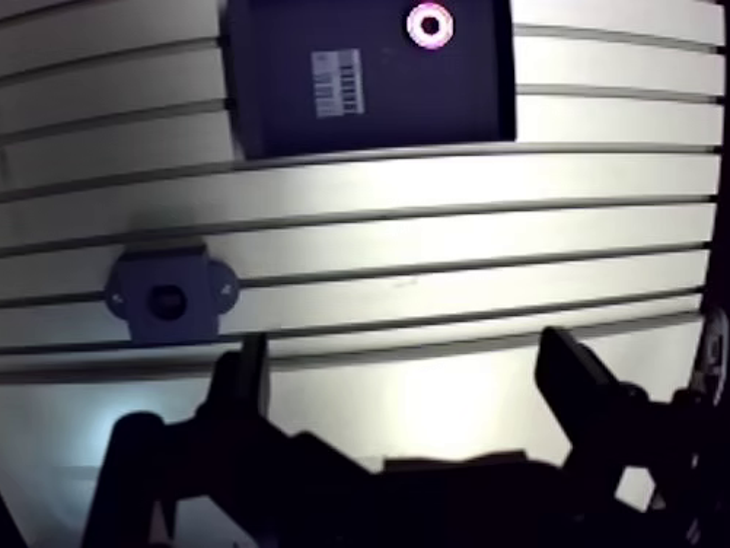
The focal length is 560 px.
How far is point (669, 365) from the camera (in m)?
0.505
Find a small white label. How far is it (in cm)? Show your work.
Pixel: (335, 66)
Edge pixels: (313, 85), (361, 81)
Apparent span = sqrt((361 - 313)^2 + (85 - 81)^2) = 48 px
True span ≈ 3.7 cm
Distance = focal length * true span / apparent span = 560 * 3.7 / 48 = 43.2 cm
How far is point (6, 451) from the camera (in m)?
0.521
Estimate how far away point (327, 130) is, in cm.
41.9
